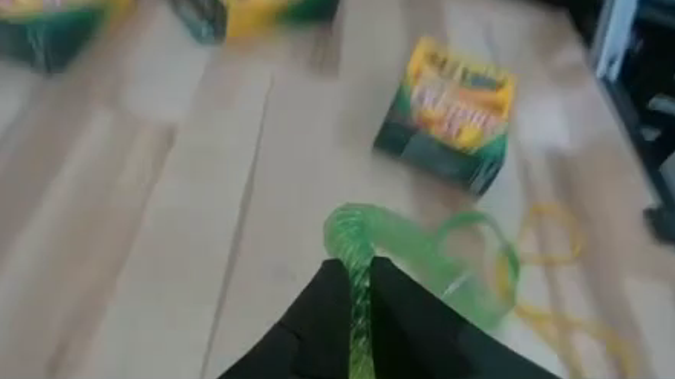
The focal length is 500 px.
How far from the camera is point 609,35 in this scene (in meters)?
0.457

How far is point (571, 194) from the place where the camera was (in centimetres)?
33.4

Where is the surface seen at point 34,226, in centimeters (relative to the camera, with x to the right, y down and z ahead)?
(-13.6, 1.7, 21.5)

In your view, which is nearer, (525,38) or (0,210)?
(0,210)

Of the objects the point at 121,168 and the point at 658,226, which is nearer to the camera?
the point at 121,168

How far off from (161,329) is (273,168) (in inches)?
4.26

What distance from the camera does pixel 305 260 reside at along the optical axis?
0.243 meters

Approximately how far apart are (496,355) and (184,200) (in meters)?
0.206

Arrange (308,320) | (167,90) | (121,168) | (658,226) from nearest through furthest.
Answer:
1. (308,320)
2. (121,168)
3. (167,90)
4. (658,226)

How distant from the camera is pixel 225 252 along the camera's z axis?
0.233m

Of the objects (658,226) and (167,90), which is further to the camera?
(658,226)

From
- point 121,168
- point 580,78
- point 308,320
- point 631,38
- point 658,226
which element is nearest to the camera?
point 308,320

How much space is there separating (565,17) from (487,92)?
10.28 inches

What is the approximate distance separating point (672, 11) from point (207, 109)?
20.76 inches

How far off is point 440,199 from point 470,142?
1.47 inches

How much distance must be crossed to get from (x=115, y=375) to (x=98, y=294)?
3.6 centimetres

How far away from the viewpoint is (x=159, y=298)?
0.210 m

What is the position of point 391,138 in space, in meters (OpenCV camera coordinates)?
(0.031, -0.030, 0.298)

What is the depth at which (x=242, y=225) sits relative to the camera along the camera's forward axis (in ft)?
0.806

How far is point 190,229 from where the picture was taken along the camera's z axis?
0.775 feet

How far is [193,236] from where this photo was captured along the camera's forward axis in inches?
9.22

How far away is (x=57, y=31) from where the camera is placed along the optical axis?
0.268 meters

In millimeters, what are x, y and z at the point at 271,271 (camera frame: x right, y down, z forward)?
(-32, 39, 234)
